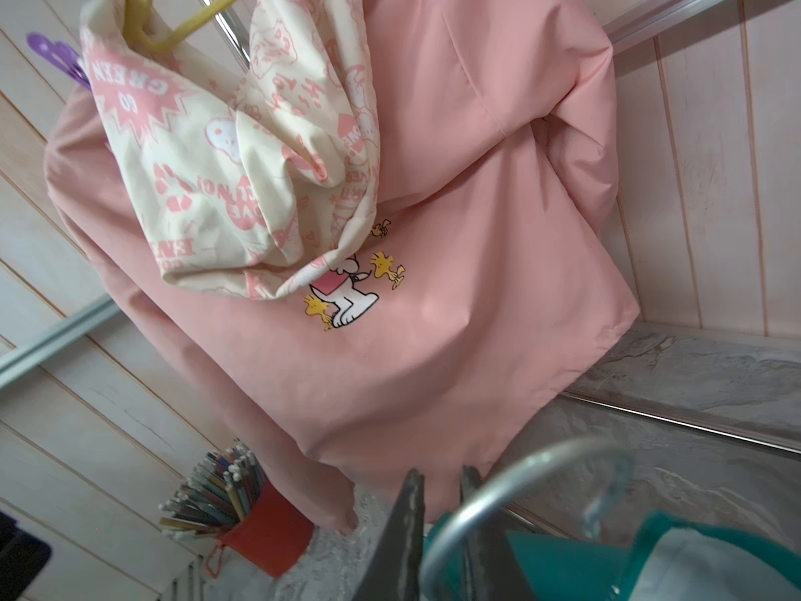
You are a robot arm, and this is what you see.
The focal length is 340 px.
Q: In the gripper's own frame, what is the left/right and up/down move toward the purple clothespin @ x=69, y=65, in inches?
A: left 10.5 inches; up 4.7 inches
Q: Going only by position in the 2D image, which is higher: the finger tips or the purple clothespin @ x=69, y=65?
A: the purple clothespin @ x=69, y=65
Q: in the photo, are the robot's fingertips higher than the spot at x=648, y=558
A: yes
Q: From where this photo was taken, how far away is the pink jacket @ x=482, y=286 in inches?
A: 12.3 inches
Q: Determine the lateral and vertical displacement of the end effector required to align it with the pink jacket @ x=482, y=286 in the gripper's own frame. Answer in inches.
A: right 1.3 inches; down 1.7 inches
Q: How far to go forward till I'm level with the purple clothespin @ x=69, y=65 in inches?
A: 8.4 inches
